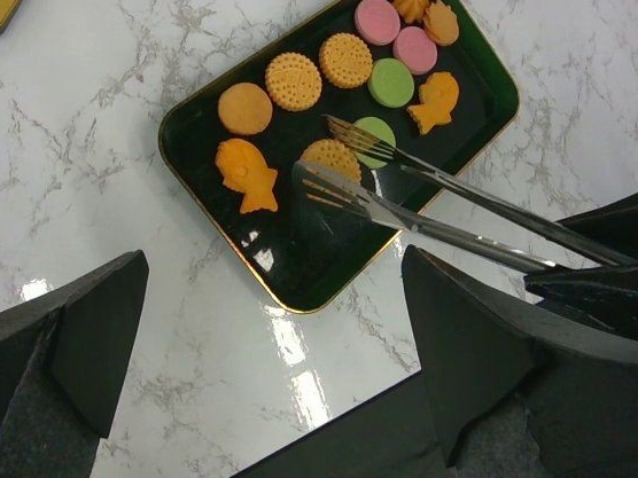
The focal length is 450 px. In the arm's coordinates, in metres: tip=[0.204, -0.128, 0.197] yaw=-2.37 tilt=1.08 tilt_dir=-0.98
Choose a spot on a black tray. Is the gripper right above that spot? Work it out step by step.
Black tray: at (305, 251)
Where the gripper would land: (193, 272)
Error right in the image ≈ 0.087 m
Error up in the image ≈ 0.017 m
Image right, in the arm's axes = (cos(yaw), sin(yaw)) = (cos(-2.37), sin(-2.37)) = (-0.717, -0.697)
Image up, in the arm's axes = (-sin(yaw), cos(yaw)) = (0.697, -0.717)
Move = error right * image right + error up * image up = 0.087 * (-0.717, -0.697) + 0.017 * (0.697, -0.717) = (-0.051, -0.073) m
Target = tip + move = (0.204, -0.128) + (-0.051, -0.073) = (0.153, -0.201) m
Distance to move = sqrt((-0.051)^2 + (-0.073)^2) = 0.089 m
Lined up (within 0.02 m)? 0.089 >= 0.02, so no
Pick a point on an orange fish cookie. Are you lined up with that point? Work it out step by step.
Orange fish cookie: at (241, 163)
Where the gripper would land: (193, 272)
Error right in the image ≈ 0.030 m
Error up in the image ≈ 0.078 m
Image right, in the arm's axes = (cos(yaw), sin(yaw)) = (cos(-2.37), sin(-2.37)) = (-0.717, -0.697)
Image up, in the arm's axes = (-sin(yaw), cos(yaw)) = (0.697, -0.717)
Move = error right * image right + error up * image up = 0.030 * (-0.717, -0.697) + 0.078 * (0.697, -0.717) = (0.033, -0.077) m
Target = tip + move = (0.204, -0.128) + (0.033, -0.077) = (0.237, -0.205) m
Distance to move = sqrt(0.033^2 + (-0.077)^2) = 0.084 m
Lined up (within 0.02 m)? 0.084 >= 0.02, so no
